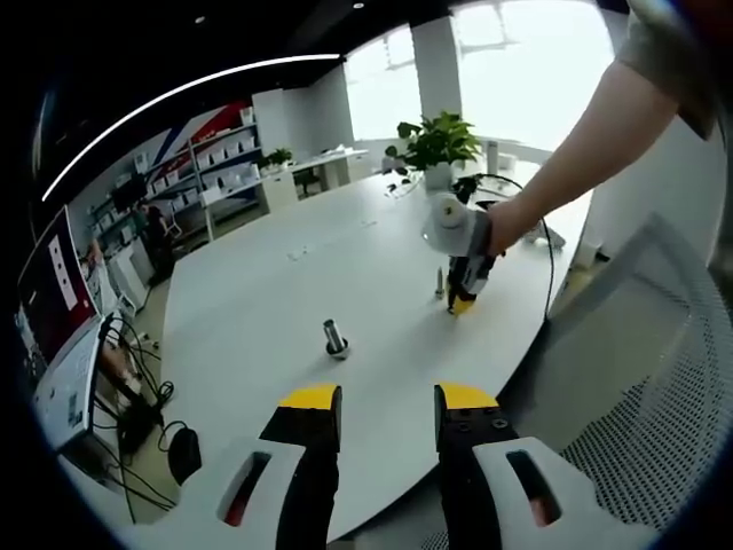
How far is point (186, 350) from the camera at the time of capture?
38.1 cm

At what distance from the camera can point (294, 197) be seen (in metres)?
2.835

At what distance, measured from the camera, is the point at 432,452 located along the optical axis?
220mm

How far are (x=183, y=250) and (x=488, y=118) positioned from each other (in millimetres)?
4773

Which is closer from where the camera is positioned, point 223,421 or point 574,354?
point 223,421

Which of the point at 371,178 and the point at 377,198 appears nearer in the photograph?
the point at 377,198

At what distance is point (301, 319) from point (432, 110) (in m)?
3.038

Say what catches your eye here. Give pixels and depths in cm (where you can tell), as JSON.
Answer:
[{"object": "potted plant", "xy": [440, 143], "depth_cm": 87.6}, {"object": "stud", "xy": [335, 338], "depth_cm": 33.1}, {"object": "mesh chair", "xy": [653, 378]}, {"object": "small bolt", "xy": [440, 282], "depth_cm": 42.9}]

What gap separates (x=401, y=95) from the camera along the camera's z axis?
2878mm

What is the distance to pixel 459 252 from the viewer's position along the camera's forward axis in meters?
0.290

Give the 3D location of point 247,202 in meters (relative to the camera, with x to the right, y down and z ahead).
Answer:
(-2.986, -1.671, 4.526)

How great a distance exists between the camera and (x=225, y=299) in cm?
51.9

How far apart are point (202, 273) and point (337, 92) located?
4.817 metres

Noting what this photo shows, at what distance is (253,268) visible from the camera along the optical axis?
62.4cm

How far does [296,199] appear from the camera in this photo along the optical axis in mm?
2856

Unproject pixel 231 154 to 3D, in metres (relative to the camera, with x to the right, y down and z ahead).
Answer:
(-3.192, -2.605, 3.852)

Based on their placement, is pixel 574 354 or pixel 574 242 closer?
pixel 574 354

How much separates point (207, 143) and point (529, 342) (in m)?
5.922
